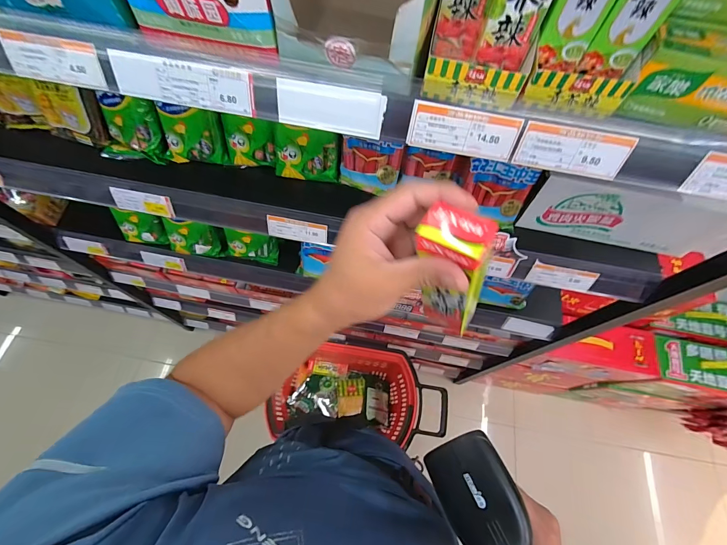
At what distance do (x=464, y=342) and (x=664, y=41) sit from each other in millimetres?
739

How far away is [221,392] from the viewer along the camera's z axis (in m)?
0.32

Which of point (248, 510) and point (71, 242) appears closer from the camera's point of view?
point (248, 510)

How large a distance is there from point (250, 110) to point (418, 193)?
20.7cm

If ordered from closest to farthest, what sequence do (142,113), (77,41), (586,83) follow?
(586,83), (77,41), (142,113)

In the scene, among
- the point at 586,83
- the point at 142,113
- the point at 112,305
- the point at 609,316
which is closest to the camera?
the point at 586,83

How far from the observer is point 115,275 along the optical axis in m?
0.90

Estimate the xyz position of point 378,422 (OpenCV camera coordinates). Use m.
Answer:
(0.053, 0.520, 1.131)

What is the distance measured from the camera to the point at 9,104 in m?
0.52

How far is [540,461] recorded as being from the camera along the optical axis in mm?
1317

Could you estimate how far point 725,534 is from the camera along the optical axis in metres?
1.15

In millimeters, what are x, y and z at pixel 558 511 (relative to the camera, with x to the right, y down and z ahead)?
(768, 946, 1290)

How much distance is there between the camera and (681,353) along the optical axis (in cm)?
85.9

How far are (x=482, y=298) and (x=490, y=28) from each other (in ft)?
1.72

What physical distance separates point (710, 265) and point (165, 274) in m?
1.06

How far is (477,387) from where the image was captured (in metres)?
1.40

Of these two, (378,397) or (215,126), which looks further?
(378,397)

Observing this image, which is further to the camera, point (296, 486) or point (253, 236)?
point (253, 236)

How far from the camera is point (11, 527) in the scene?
0.516 ft

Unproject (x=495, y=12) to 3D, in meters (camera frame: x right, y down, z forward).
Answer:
(0.106, -0.208, 0.262)

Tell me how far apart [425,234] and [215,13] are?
0.26 m

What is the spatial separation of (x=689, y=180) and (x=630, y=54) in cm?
12.5

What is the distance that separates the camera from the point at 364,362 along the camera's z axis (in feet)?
3.76
